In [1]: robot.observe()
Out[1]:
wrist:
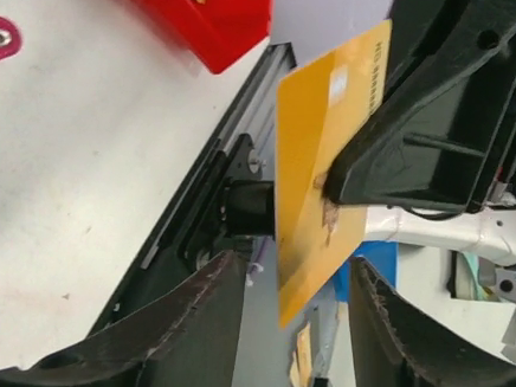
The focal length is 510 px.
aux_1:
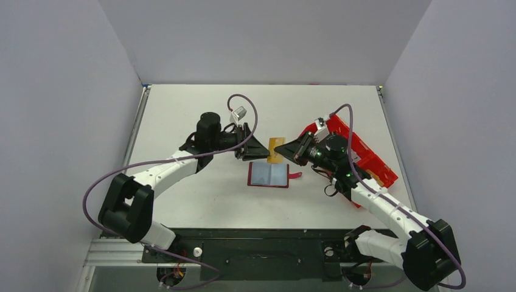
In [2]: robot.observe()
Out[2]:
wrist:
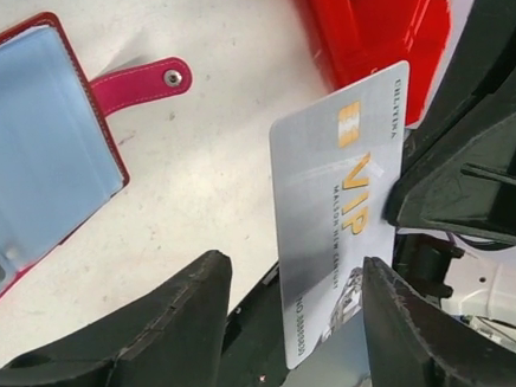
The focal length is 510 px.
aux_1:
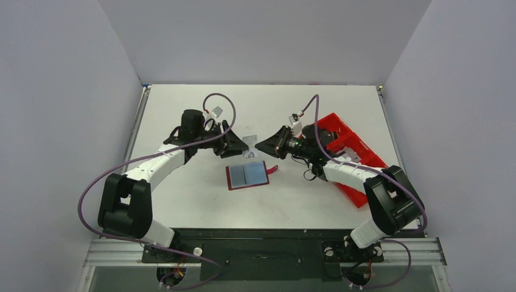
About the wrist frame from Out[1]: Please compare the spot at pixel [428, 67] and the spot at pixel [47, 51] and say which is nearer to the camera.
The spot at pixel [428, 67].
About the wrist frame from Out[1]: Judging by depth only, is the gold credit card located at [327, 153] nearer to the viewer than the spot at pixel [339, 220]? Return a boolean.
True
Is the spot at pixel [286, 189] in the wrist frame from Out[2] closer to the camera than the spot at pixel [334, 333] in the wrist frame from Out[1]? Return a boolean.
True
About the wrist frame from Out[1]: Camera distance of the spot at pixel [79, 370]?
6.8 centimetres.
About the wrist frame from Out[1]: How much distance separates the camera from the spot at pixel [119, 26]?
42.6 centimetres.
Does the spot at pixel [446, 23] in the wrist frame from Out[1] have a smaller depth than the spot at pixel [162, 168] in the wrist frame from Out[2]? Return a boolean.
True
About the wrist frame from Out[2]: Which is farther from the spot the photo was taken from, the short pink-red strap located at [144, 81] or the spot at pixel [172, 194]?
The spot at pixel [172, 194].
